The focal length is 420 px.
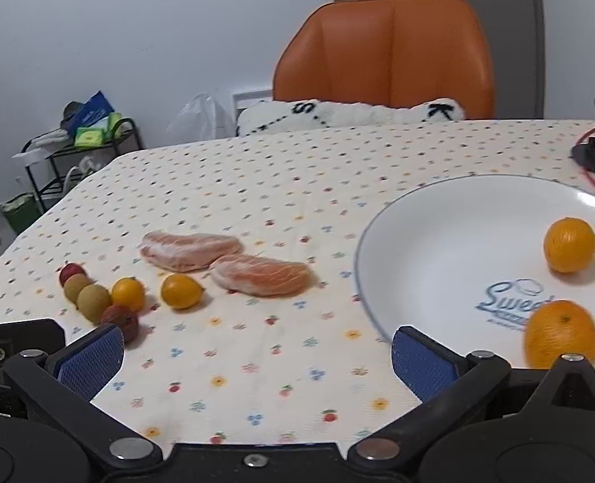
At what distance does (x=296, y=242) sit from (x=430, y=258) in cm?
10.6

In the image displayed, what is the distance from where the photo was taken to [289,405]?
203 millimetres

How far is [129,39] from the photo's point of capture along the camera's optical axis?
5.354 feet

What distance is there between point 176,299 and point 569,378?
24.0cm

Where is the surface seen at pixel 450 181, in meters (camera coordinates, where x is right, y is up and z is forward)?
(0.113, 0.043, 0.292)

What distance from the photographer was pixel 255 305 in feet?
0.888

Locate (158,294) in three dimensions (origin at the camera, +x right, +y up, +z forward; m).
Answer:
(-0.101, -0.039, 0.294)

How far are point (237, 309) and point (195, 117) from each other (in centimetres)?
144.0

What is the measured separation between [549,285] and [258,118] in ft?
2.316

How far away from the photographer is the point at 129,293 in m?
0.271

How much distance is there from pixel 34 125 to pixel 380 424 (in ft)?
7.894

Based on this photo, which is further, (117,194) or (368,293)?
(117,194)

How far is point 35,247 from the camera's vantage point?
38.1 cm

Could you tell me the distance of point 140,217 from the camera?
0.403 metres

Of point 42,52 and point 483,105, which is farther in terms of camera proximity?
point 42,52

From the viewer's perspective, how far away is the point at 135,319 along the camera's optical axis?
254 millimetres

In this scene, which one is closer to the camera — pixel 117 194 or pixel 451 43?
pixel 117 194

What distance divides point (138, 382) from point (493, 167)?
363 mm

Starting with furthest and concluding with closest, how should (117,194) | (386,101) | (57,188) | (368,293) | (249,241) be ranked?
(57,188) → (386,101) → (117,194) → (249,241) → (368,293)

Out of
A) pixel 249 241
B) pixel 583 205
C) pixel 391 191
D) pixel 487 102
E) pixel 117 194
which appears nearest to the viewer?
pixel 583 205

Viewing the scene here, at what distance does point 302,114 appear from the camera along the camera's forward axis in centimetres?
78.9

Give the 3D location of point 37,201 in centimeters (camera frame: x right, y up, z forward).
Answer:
(-137.3, 20.5, 191.6)

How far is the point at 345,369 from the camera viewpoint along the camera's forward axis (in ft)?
0.712
